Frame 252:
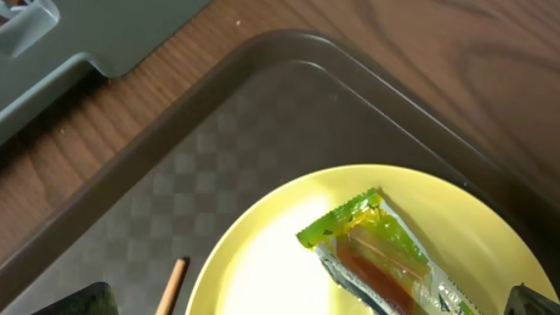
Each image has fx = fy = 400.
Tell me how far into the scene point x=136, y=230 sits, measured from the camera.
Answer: 227 millimeters.
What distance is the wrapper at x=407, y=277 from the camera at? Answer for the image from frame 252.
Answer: 189 millimeters.
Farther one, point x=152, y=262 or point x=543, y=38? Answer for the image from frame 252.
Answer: Point x=543, y=38.
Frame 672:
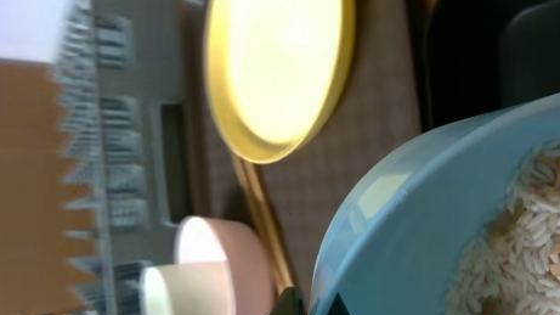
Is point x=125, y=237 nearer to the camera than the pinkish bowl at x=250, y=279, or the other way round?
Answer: The pinkish bowl at x=250, y=279.
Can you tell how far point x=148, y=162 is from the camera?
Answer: 468 millimeters.
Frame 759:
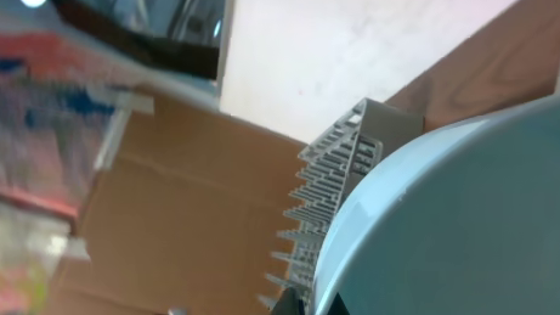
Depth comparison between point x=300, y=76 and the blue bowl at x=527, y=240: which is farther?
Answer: Point x=300, y=76.
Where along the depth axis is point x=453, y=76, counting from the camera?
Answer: 577 millimeters.
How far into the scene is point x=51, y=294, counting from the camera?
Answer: 1051 millimeters.
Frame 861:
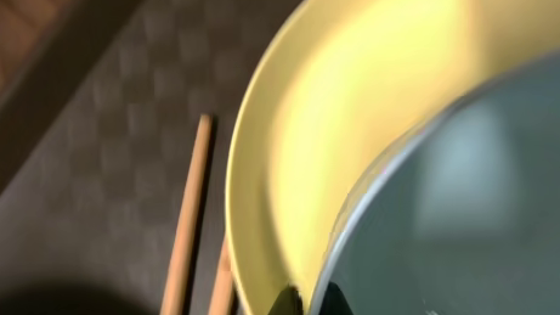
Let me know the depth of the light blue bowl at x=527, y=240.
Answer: 121 millimeters.
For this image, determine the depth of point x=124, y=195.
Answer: 153 millimeters.
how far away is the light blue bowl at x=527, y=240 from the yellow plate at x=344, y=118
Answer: 73 millimeters.
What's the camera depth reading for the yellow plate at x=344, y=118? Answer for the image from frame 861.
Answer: 140 millimeters.
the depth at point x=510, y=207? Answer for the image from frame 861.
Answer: 121 millimeters.
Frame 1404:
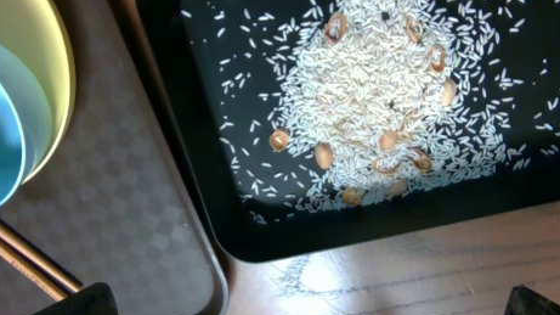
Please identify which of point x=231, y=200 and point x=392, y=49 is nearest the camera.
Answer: Point x=392, y=49.
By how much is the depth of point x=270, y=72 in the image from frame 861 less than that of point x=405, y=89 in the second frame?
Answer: 73 millimeters.
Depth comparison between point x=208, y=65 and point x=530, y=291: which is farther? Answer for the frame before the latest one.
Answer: Point x=208, y=65.
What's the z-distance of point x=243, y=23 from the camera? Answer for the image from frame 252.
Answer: 277 millimeters.
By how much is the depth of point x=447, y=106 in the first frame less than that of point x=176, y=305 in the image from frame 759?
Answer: 841 millimeters.
